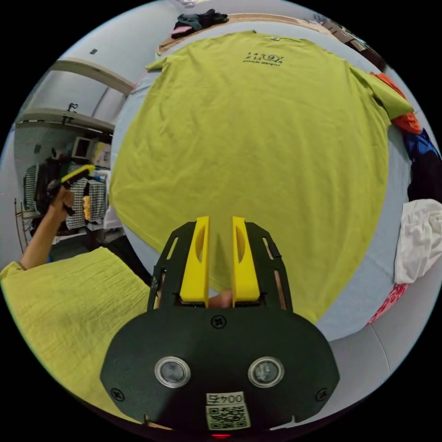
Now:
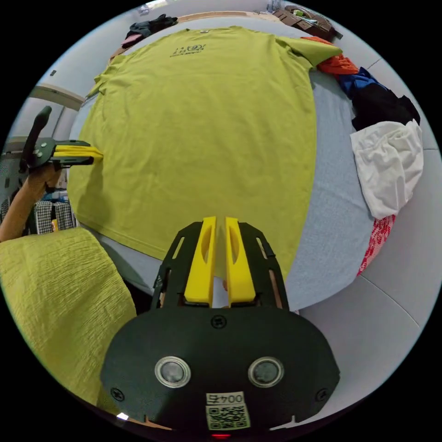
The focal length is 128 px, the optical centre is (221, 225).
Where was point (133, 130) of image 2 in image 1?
[195, 130]
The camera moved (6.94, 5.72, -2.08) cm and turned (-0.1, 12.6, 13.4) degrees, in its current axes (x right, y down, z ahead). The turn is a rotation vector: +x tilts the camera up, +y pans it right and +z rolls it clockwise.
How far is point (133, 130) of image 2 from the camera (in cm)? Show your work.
In image 1: (195, 130)
Lens distortion: too large to triangulate
Depth ≈ 21.2 cm
